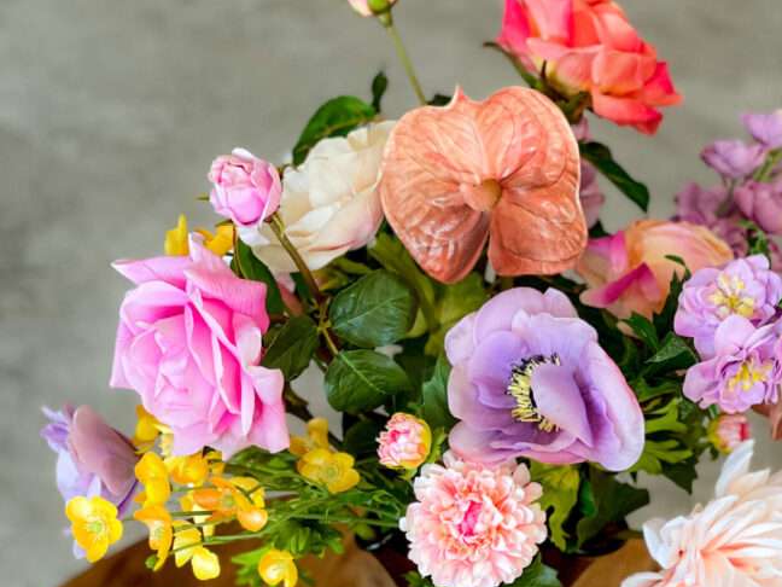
Question: Camera distance of the peach anthurium flower seen at column 485, row 186?
[A] 66 cm [B] 131 cm
Answer: B

Question: What's the range from the camera to the peach rose seen at column 589, row 54?
[A] 142 cm [B] 35 cm [C] 18 cm [D] 71 cm
Answer: A

Question: In three-dimensional space, how far apart are the peach anthurium flower seen at column 485, row 186 and the peach rose seen at column 589, row 54?
[A] 23 cm [B] 15 cm
Answer: B

Question: In this picture, how far from the camera is the pink rose seen at column 199, row 354?
[A] 38 cm [B] 69 cm [C] 125 cm
Answer: C

